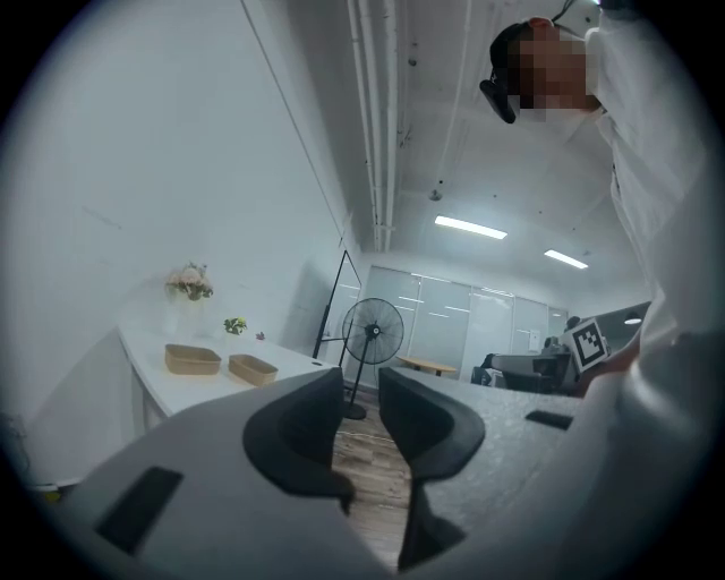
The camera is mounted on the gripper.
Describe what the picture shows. A fisheye view past two dark gripper jaws shows an office-like room with a white table holding two tan containers and flowers, a black standing fan, glass partitions, and a person in white at the right.
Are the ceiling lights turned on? Yes, they are on.
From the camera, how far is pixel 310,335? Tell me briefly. 2.05 m or so.
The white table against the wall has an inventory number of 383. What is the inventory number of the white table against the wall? 383
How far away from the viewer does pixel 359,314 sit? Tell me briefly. 2.14 m.
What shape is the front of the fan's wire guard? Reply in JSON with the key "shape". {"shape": "round"}
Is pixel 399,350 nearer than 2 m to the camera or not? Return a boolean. False
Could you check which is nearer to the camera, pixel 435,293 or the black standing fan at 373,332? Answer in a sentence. Pretty sure it's the black standing fan at 373,332.
